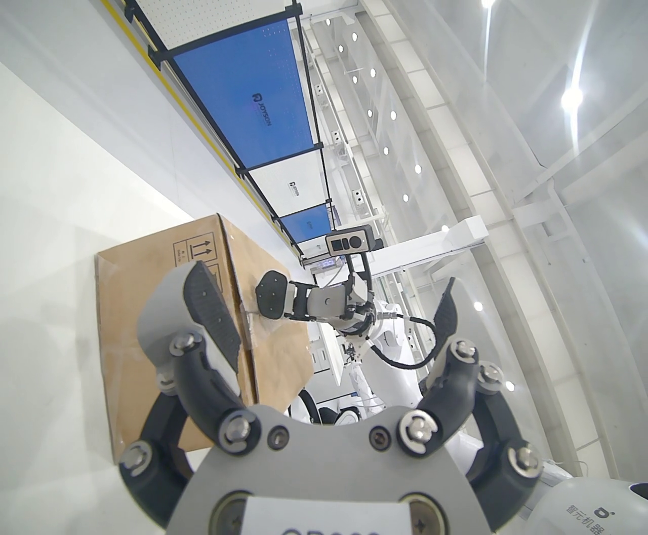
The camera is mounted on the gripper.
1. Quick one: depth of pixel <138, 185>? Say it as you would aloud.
Thirty-nine centimetres
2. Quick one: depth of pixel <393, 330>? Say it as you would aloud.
Thirty-eight centimetres
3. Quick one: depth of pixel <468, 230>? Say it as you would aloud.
Six hundred thirty-three centimetres
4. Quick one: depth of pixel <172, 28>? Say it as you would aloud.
One hundred fifty-nine centimetres
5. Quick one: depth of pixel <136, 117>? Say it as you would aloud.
One hundred thirty-seven centimetres
